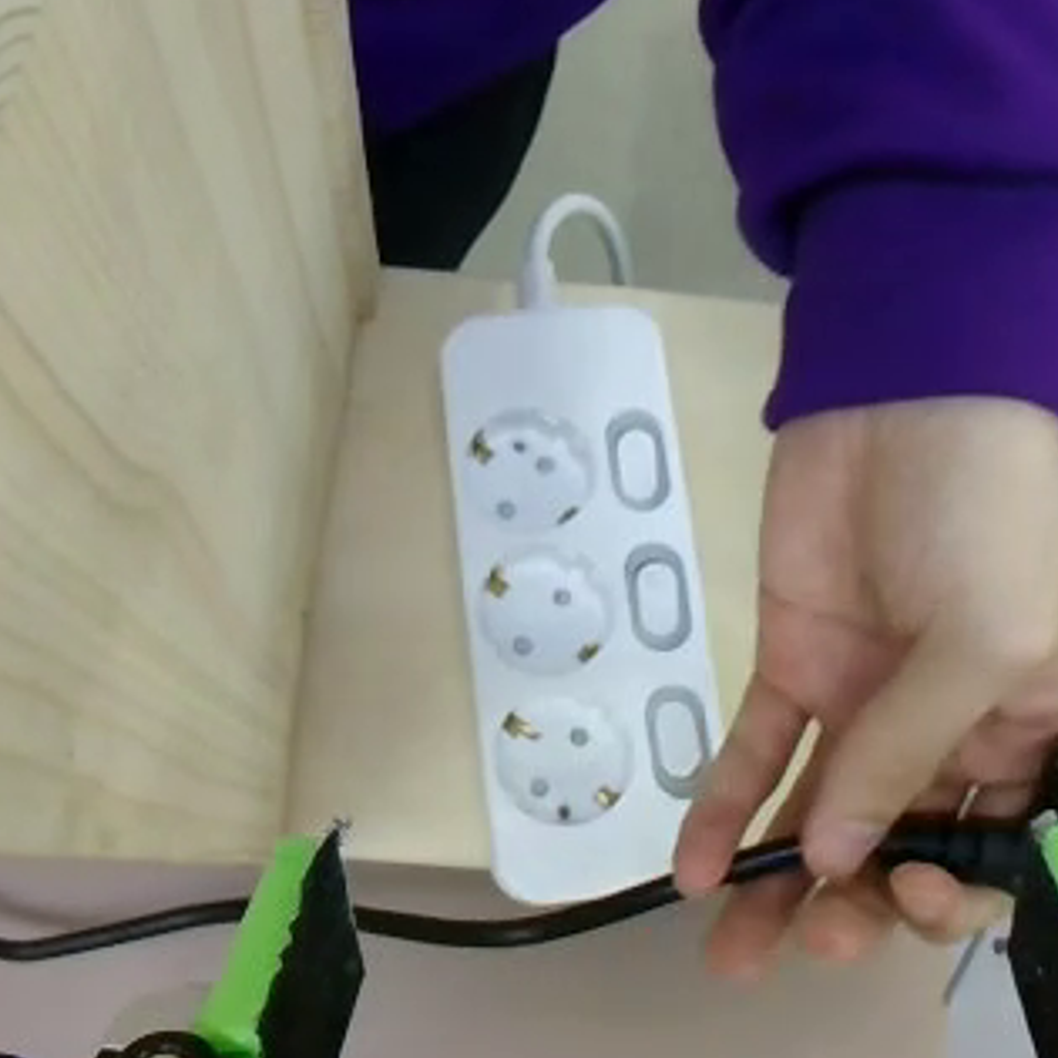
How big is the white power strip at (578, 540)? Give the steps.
True size ~ 17.5 cm
Edge pixels: (552, 308), (617, 889)
Size in pixels = sqrt((617 - 552)**2 + (889 - 308)**2) = 585 px
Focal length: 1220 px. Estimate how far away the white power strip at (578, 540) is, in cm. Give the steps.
Distance = focal length * true size / size in pixels = 1220 * 17.5 / 585 = 36.5 cm
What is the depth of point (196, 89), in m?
0.178
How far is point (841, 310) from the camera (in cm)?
26.6
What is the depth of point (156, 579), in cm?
20.2
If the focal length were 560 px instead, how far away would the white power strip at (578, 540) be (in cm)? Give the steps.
Distance = focal length * true size / size in pixels = 560 * 17.5 / 585 = 16.8 cm
